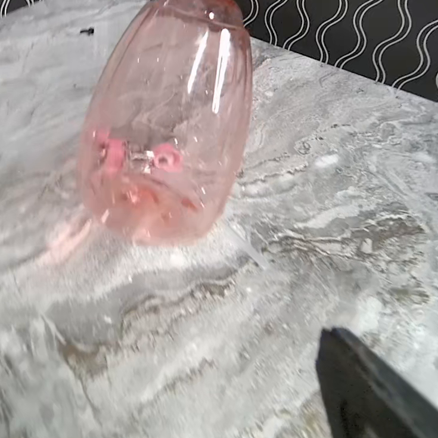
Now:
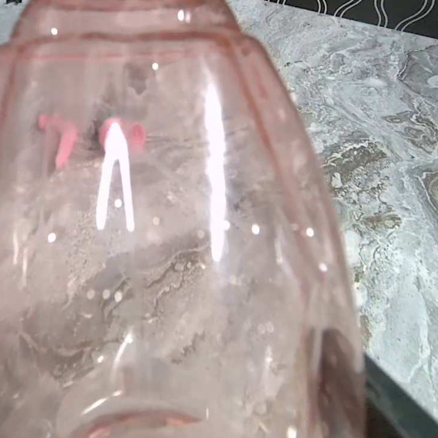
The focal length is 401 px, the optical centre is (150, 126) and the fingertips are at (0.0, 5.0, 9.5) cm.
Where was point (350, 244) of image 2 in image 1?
[371, 310]
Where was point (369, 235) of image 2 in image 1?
[392, 305]
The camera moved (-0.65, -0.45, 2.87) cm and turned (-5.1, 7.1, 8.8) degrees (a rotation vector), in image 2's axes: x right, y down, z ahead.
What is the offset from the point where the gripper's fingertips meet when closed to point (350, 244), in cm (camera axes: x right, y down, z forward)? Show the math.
Match in image 1: (371, 310)
Lens distortion: small, but non-square pixels can throw off triangulation
Depth by eye ≈ 28.1 cm
Right of the camera ≈ 14.1 cm
Down from the camera ≈ 7.8 cm
From the fingertips = (right, down, depth) − fingertips = (14.1, 7.8, 28.1) − (0.0, 5.0, 9.5) = (14.1, 2.8, 18.6) cm
Would the fingertips close on that exact spot? no
